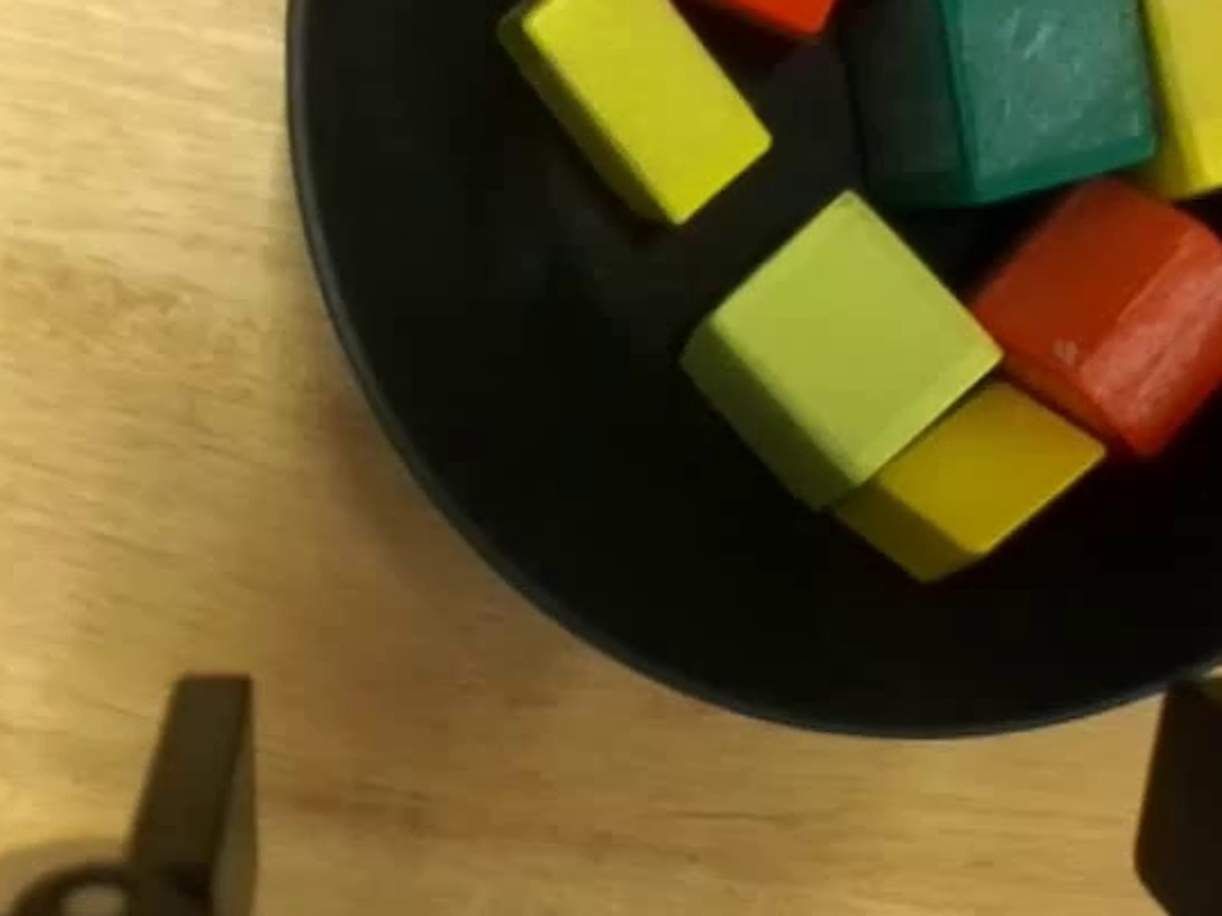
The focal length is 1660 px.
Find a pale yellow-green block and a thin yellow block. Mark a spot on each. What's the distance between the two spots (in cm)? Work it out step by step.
Pale yellow-green block: pixel (842, 350), depth: about 24.3 cm
Thin yellow block: pixel (638, 80), depth: about 23.3 cm
Gap in the image plane: about 4.8 cm
Depth gap = 24.3 - 23.3 = 1.0 cm
Total distance = sqrt(gap in the image plane^2 + depth gap^2) = sqrt(4.8^2 + 1.0^2) = 4.9 cm
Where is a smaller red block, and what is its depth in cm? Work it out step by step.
Pixel: (1121, 314)
Edges: (1031, 234), (1211, 394)
Apparent span = sqrt((1211 - 1031)^2 + (394 - 234)^2) = 241 px
Physical span: about 3.5 cm
Depth = focal length * physical span / apparent span = 1660 * 3.5 / 241 = 24.1 cm
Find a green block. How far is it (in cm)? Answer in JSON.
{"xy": [1037, 46], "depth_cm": 22.7}
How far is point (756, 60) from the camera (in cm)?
25.9
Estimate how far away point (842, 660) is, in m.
0.23
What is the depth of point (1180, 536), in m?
0.24
